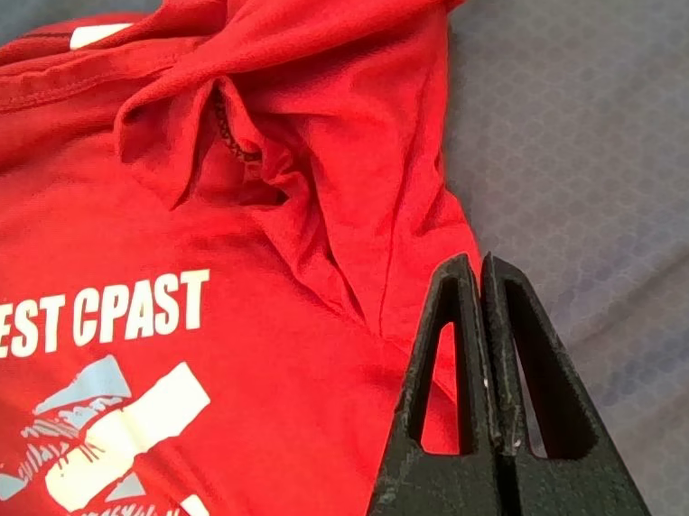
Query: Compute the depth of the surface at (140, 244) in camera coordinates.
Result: 26.7 centimetres
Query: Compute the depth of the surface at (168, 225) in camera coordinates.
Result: 26.5 centimetres
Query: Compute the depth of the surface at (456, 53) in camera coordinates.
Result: 25.6 centimetres
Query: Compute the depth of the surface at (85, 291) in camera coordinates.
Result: 27.1 centimetres
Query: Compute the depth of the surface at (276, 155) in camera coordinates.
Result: 23.7 centimetres
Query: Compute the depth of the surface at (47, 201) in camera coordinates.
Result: 28.4 centimetres
